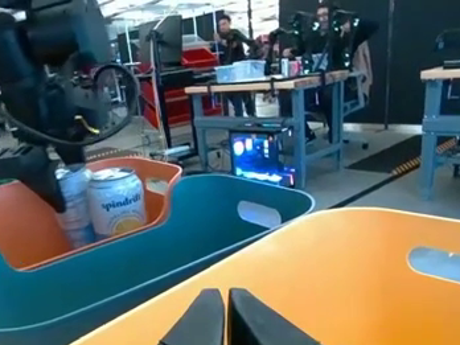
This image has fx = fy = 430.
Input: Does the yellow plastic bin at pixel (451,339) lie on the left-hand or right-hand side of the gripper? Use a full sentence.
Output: The side of the gripper that the yellow plastic bin at pixel (451,339) is on is the right.
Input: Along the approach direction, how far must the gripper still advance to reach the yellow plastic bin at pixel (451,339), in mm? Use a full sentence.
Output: The yellow plastic bin at pixel (451,339) lies ahead of the gripper tips, along the gripper axis, by 132 millimeters.
